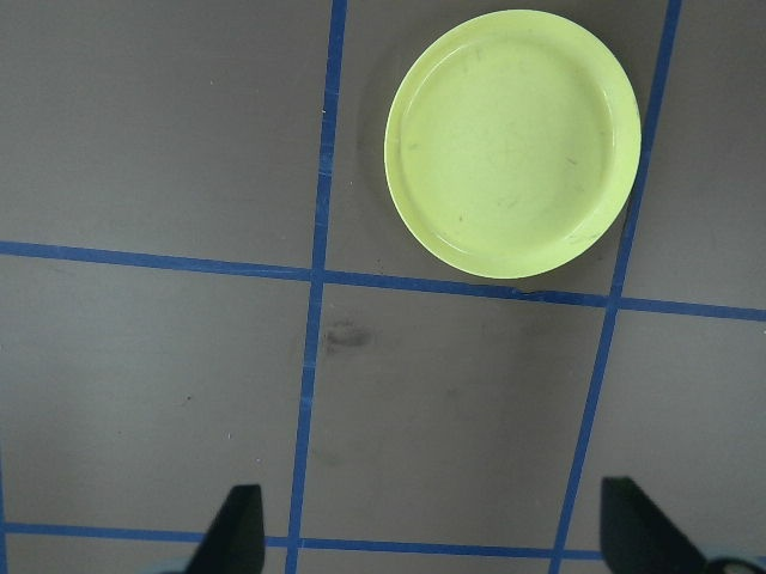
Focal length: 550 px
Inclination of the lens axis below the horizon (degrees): 75°
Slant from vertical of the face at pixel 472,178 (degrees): 89°
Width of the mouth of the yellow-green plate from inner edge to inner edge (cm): 17.3cm
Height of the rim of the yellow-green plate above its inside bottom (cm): 1.2cm
